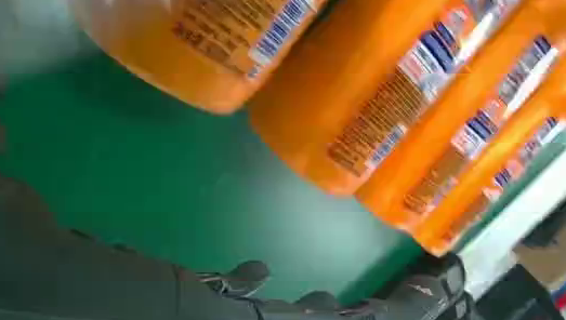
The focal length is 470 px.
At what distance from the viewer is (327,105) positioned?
0.816 ft

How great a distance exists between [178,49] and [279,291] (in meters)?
0.393

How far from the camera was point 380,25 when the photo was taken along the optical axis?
24.0 cm

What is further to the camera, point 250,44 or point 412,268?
point 412,268

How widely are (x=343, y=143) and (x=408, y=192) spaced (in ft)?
0.387

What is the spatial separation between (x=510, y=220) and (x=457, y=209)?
1.262 feet

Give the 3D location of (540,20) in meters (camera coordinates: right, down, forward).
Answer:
(0.181, -0.099, 0.316)

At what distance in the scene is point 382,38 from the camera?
9.44 inches

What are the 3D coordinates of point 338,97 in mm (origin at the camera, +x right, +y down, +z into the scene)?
(30, -33, 247)

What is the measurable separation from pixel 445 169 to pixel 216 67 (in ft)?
0.763

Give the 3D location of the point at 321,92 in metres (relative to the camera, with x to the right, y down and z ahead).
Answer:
(0.021, -0.036, 0.250)

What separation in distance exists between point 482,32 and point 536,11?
0.289 ft

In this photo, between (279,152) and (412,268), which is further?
(412,268)

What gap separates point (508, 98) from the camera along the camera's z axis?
1.095 ft

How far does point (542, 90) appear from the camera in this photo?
1.374ft

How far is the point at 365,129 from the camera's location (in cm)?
25.6

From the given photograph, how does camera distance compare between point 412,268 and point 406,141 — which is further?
point 412,268

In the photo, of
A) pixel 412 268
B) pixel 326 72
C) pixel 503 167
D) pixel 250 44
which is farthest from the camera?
pixel 412 268

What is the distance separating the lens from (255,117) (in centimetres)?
27.4

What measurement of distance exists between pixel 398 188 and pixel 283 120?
0.131m

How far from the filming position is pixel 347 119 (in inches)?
9.84

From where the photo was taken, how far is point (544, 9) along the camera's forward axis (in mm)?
313

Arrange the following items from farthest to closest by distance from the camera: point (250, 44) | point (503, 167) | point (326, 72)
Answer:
point (503, 167) → point (326, 72) → point (250, 44)
